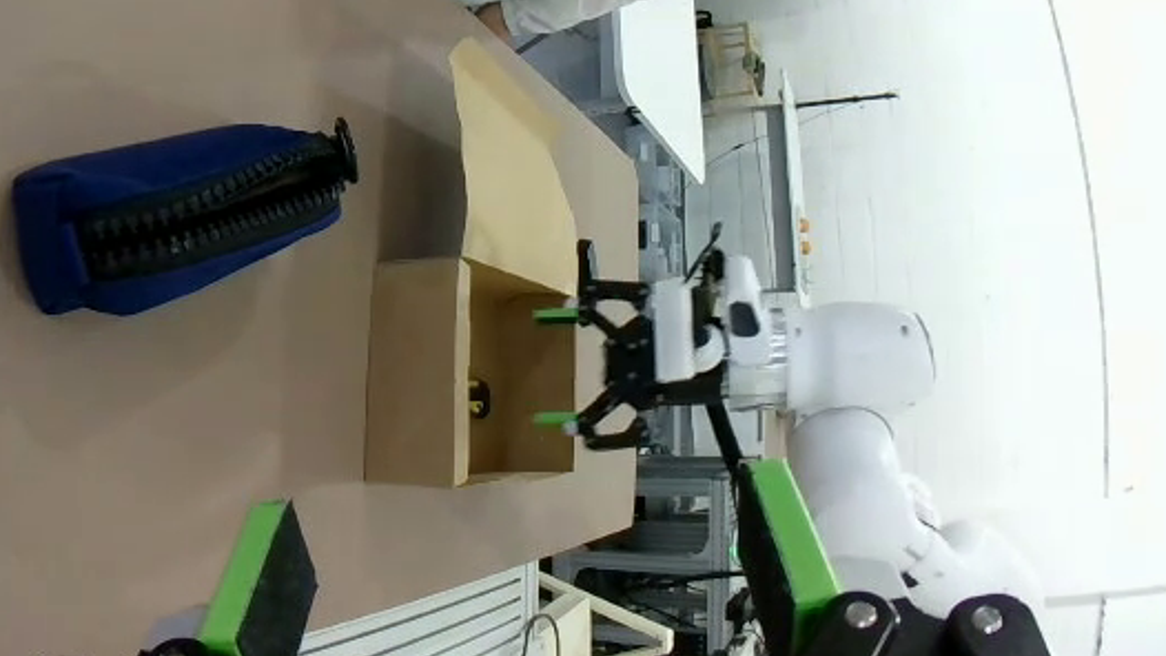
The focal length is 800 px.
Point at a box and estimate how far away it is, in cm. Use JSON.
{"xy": [451, 315], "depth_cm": 62.5}
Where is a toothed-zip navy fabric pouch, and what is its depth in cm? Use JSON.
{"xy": [131, 227], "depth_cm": 34.8}
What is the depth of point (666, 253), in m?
4.209
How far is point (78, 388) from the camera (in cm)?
39.8
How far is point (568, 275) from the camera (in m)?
0.822
